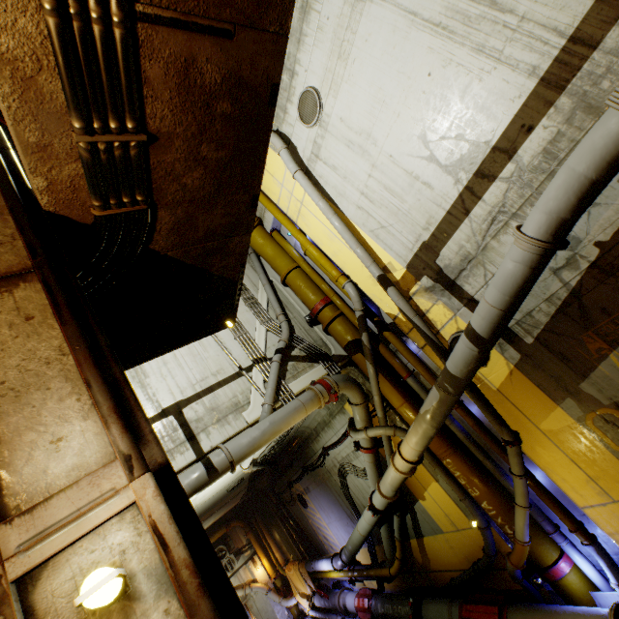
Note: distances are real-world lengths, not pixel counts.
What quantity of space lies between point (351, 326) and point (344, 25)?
22.3 ft

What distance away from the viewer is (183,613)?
1.18m

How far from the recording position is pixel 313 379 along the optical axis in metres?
8.55

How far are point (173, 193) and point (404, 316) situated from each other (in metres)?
5.84

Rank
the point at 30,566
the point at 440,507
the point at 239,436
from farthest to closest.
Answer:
the point at 440,507, the point at 239,436, the point at 30,566

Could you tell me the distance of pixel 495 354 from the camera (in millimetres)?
6051

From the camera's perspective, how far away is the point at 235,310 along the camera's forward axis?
16.8ft

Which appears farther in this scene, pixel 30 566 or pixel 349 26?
pixel 349 26

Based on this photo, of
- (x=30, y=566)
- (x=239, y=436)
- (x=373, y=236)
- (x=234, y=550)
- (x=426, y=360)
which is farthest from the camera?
(x=234, y=550)

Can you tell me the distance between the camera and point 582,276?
4652 mm

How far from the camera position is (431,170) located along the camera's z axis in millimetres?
5762

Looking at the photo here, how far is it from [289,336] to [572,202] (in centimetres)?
679

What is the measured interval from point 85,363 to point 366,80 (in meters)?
6.96

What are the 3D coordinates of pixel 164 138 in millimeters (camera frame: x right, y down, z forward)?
(-1175, -1388, 2516)

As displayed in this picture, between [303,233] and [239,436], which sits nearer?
[239,436]

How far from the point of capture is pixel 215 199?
3.26 metres

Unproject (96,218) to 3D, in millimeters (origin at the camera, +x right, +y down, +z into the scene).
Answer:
(-1785, -765, 2590)

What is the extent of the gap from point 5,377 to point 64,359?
0.78 feet

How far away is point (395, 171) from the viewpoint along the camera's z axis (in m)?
6.30

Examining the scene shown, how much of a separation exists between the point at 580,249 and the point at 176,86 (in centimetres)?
553

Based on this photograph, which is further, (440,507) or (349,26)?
(440,507)

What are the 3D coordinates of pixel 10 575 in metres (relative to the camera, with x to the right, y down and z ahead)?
(-1.05, 0.94, 1.09)

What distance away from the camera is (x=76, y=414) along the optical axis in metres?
1.50
